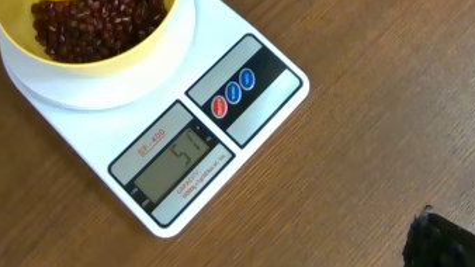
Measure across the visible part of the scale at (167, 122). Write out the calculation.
Real span ≈ 15.0 cm
Edges: (72, 147), (218, 0)
Span in the image = √((218 - 72)² + (147 - 0)²) = 207 px
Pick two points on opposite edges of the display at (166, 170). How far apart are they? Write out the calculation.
Real span ≈ 5.2 cm
Edges: (144, 193), (200, 137)
Span in the image = √((200 - 144)² + (193 - 137)²) = 79 px
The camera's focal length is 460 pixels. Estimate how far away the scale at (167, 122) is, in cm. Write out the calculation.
Distance = focal length × real span / span in the image = 460 × 15.0 / 207 = 33.3 cm
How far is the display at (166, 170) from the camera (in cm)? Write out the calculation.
Distance = focal length × real span / span in the image = 460 × 5.2 / 79 = 30.3 cm
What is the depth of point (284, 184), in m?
0.32
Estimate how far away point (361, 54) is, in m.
0.35
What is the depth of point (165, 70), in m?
0.31
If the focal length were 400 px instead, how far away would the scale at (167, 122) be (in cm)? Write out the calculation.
Distance = focal length × real span / span in the image = 400 × 15.0 / 207 = 29.0 cm
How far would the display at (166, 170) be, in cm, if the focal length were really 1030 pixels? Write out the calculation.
Distance = focal length × real span / span in the image = 1030 × 5.2 / 79 = 67.8 cm
